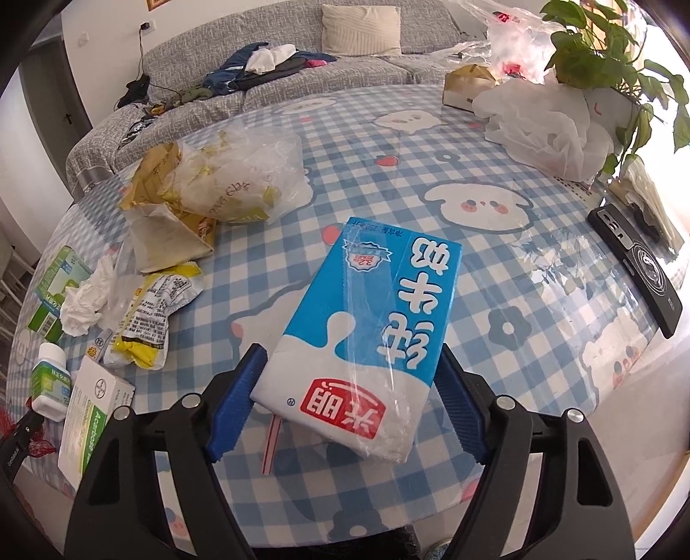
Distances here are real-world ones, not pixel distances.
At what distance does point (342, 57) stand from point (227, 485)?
5.030 ft

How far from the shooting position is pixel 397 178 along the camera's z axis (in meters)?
0.236

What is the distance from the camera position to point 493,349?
138mm

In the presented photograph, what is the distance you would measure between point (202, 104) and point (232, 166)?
97.9 cm

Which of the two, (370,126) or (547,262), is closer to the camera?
(547,262)

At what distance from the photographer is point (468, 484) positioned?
0.096m

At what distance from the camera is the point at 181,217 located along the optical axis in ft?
0.598

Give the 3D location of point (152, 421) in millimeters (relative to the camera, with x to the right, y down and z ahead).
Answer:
(-66, 47, 60)

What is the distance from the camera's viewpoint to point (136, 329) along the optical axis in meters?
0.133

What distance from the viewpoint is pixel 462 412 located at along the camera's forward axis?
0.078 metres

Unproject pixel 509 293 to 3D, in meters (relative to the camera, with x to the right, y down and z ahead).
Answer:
(0.108, 0.009, 0.158)

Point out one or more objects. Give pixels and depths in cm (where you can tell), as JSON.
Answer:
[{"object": "blue-and-white milk carton", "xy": [367, 328], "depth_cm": 10.6}, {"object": "black phone", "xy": [638, 267]}, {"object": "potted plant", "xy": [613, 56]}]

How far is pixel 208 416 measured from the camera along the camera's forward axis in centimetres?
6.6

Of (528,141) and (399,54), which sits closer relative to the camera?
(528,141)

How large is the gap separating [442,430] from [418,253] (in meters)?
0.092

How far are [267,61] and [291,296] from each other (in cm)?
121.6

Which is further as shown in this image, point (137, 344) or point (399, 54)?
point (399, 54)

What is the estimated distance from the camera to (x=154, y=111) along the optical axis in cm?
88.3
